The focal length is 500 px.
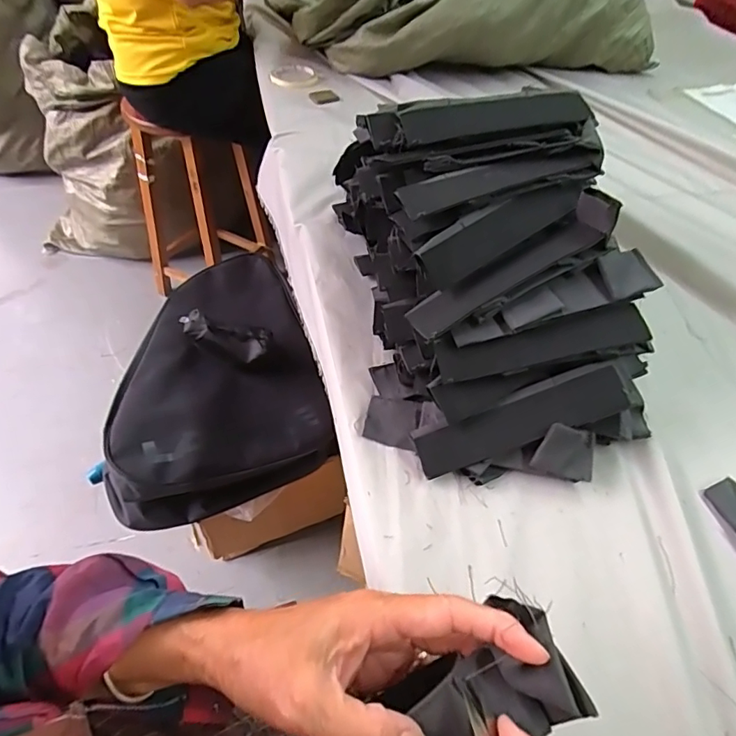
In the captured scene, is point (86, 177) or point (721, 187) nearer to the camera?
point (721, 187)

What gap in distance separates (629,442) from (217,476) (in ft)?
1.933

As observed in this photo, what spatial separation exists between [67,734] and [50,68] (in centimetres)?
180.9

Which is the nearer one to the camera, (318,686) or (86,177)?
(318,686)

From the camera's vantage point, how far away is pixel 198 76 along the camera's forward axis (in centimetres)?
105.2

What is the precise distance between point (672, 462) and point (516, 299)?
0.213m

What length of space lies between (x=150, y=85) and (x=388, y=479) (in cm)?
104.6

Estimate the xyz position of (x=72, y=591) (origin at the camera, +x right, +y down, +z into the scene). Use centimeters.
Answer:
(-16.3, 12.3, 27.7)

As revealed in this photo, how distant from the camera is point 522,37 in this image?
3.230ft

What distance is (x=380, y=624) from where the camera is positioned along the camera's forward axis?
0.230m

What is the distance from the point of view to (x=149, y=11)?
3.279 ft

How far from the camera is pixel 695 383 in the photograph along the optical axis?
53.0 cm

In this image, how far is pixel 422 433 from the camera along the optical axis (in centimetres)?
44.0

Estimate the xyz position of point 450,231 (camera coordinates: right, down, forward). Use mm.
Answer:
(73, -121, 443)

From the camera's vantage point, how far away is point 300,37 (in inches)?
43.32

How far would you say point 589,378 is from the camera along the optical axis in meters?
0.436

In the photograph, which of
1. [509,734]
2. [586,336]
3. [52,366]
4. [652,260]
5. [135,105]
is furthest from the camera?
[52,366]

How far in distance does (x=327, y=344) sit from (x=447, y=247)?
0.181 meters

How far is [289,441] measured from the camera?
876mm

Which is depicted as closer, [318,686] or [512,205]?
[318,686]

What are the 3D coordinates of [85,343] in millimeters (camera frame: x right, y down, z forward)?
(-846, -74, 1504)

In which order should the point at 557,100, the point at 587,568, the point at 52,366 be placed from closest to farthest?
the point at 587,568, the point at 557,100, the point at 52,366

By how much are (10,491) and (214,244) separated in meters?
0.896
